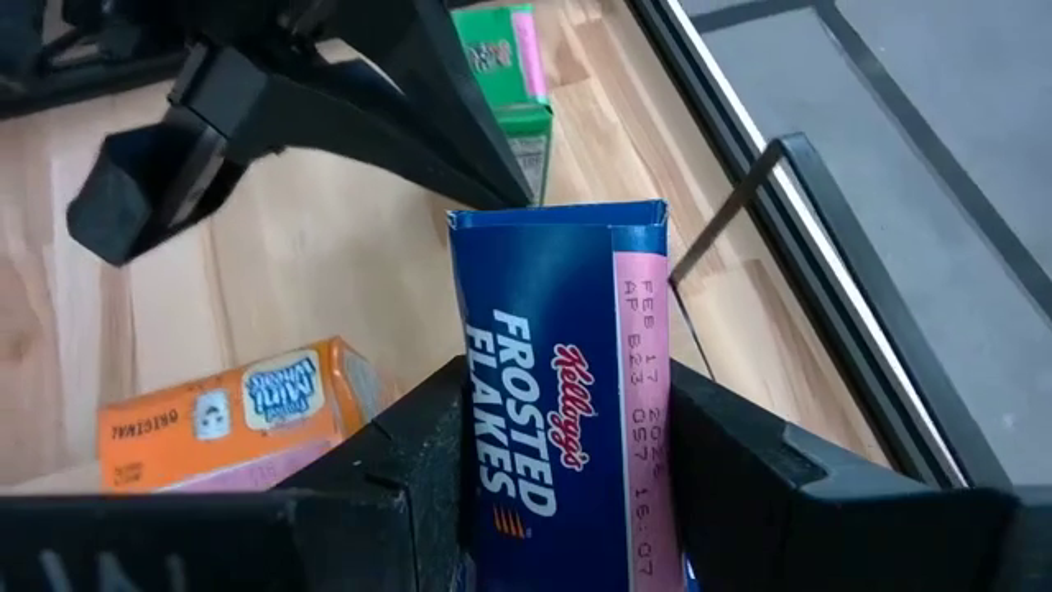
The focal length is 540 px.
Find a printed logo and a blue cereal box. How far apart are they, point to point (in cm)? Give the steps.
Printed logo: pixel (567, 362), depth ≈ 8.1 cm
Blue cereal box: pixel (561, 268), depth ≈ 7.9 cm
Gap across the image ≈ 1.4 cm
Depth gap = 8.1 − 7.9 = 0.2 cm
Straight-line distance = √(gap across the image² + depth gap²) = √(1.4² + 0.2²) = 1.4 cm
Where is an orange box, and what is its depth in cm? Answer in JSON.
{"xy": [224, 433], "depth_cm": 14.8}
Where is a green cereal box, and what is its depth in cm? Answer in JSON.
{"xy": [498, 32], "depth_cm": 26.3}
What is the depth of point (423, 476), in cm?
6.6
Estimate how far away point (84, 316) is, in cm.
33.2
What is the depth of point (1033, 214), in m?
1.382
